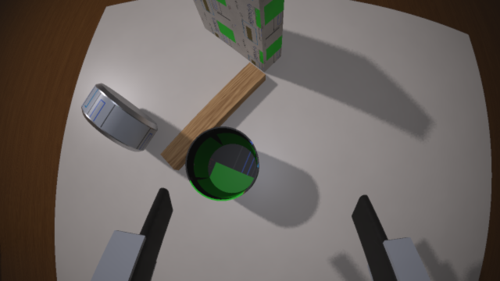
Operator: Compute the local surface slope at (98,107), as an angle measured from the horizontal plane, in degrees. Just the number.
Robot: 7
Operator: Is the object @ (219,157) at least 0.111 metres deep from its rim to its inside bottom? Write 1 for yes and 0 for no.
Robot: 0
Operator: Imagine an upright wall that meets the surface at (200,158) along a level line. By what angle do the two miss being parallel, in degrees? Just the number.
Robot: 4
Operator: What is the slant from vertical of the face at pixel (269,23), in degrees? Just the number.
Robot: 0
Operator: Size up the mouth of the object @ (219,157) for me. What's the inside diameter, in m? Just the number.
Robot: 0.059
